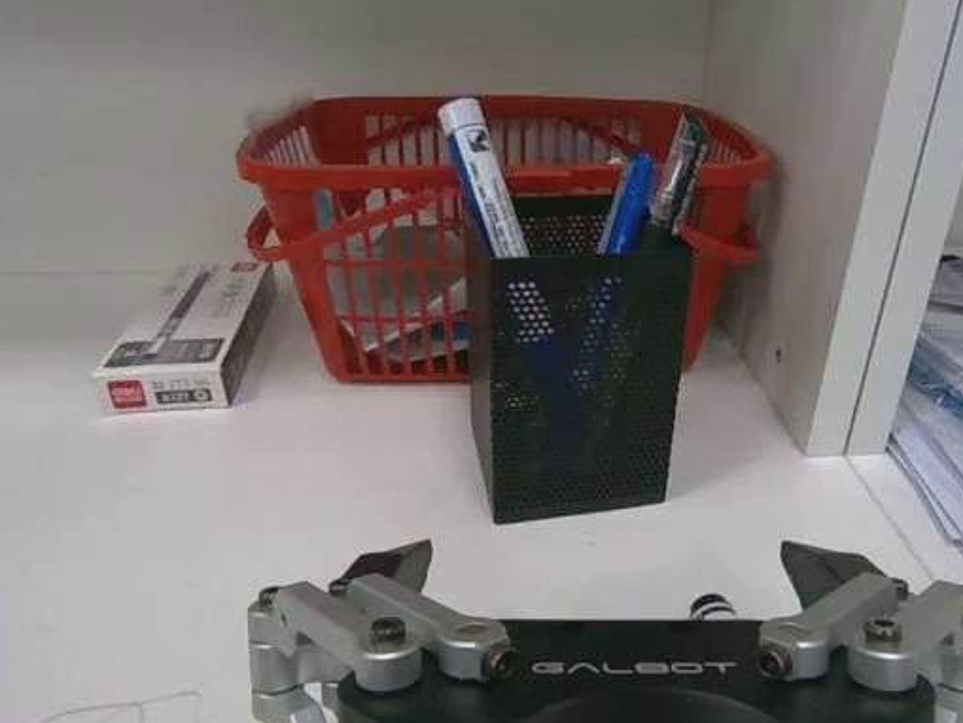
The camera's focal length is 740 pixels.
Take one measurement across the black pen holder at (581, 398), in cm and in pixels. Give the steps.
Real span: about 12.9 cm
Edge pixels: (576, 198), (585, 512)
Span in pixels = sqrt((585 - 576)^2 + (512 - 198)^2) = 314 px
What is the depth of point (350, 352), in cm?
36.8
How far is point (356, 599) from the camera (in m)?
0.147
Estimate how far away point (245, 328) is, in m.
0.394
